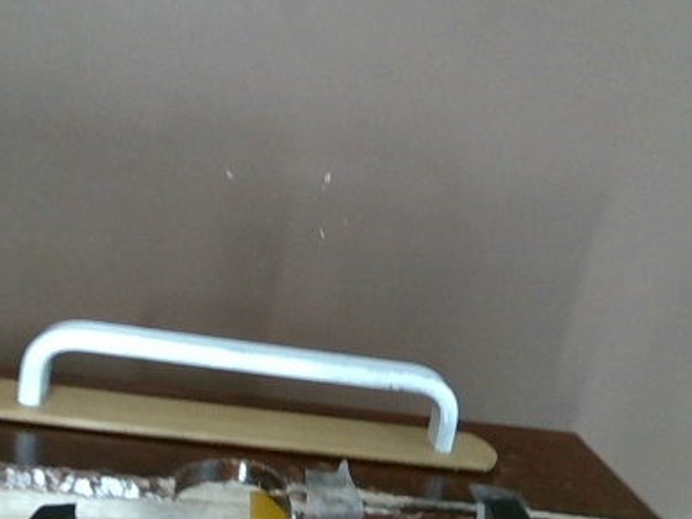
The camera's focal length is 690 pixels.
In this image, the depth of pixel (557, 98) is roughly 39.1 centimetres.
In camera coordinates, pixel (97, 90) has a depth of 35.6 centimetres.
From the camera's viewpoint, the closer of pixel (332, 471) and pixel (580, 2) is pixel (332, 471).
